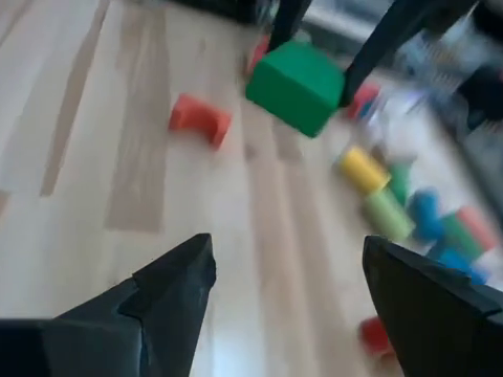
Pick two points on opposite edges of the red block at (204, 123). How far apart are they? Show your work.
Physical size ≈ 6.2 cm
Opposite edges: (172, 109), (226, 133)
Apparent size = √((226 - 172)² + (133 - 109)²) = 59 px
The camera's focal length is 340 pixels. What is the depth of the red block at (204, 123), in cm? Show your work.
Depth = focal length × physical size / apparent size = 340 × 6.2 / 59 = 35.7 cm
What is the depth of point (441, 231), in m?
0.406
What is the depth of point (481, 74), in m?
2.802
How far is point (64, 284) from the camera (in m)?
0.246
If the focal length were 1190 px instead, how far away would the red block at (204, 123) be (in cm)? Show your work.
Depth = focal length × physical size / apparent size = 1190 × 6.2 / 59 = 125.1 cm
